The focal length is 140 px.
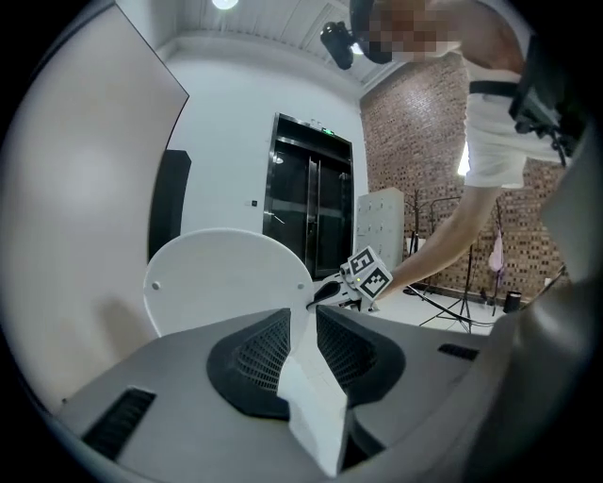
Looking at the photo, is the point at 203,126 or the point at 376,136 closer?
the point at 203,126

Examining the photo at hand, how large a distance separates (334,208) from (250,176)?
6.184 feet

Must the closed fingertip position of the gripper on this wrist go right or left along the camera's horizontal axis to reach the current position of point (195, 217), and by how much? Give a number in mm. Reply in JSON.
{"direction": "left", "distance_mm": 1611}

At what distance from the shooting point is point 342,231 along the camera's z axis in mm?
3191

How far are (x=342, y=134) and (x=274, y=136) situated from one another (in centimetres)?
189.0

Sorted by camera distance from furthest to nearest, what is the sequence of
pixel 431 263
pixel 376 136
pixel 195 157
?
pixel 376 136, pixel 195 157, pixel 431 263

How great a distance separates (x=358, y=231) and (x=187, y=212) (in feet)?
10.449

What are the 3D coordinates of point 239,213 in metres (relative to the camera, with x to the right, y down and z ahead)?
(-0.997, -0.394, 2.130)

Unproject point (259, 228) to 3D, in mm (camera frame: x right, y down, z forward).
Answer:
(-702, -159, 2257)

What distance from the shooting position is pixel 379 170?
9.543 feet

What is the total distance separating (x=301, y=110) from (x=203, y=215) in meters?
3.096

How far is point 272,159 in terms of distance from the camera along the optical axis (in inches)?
94.13

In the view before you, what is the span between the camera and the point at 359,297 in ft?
0.920

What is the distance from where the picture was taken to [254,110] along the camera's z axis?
7.228 feet

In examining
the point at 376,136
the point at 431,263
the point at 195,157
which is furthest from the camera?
the point at 376,136

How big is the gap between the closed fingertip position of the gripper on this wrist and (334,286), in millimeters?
255

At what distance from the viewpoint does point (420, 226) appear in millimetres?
2115

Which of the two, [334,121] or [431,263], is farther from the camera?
[334,121]

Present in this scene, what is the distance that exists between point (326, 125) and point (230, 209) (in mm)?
2997

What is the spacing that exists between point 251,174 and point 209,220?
101.8cm

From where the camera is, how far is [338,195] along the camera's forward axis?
3.175 meters

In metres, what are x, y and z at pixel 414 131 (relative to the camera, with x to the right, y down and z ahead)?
(2.247, -2.160, 2.015)

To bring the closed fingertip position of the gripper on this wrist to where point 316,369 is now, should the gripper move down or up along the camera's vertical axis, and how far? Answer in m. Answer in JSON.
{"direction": "down", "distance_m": 0.832}

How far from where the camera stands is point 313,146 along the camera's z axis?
2832mm

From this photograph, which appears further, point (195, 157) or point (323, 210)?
point (323, 210)

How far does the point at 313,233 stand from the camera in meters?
2.841

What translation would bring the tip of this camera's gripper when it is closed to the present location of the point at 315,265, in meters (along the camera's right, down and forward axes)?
(0.244, 0.494, 2.722)
